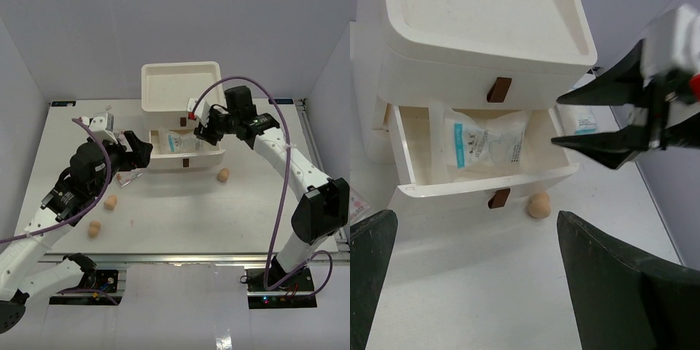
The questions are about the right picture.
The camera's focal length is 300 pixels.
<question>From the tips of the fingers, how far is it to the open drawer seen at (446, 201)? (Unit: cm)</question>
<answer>21.2cm</answer>
